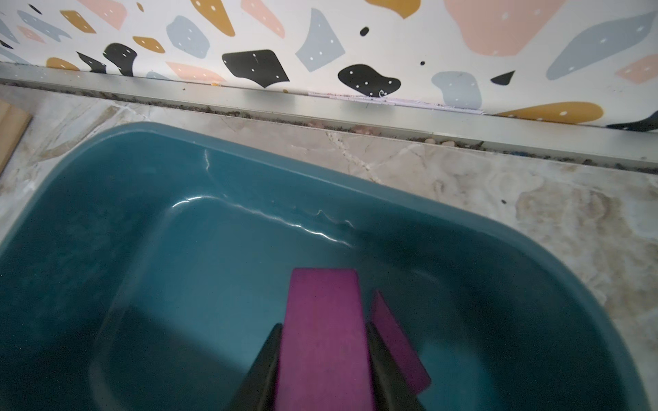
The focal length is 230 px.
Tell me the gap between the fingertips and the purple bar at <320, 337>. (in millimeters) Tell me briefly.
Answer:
approx 21 mm
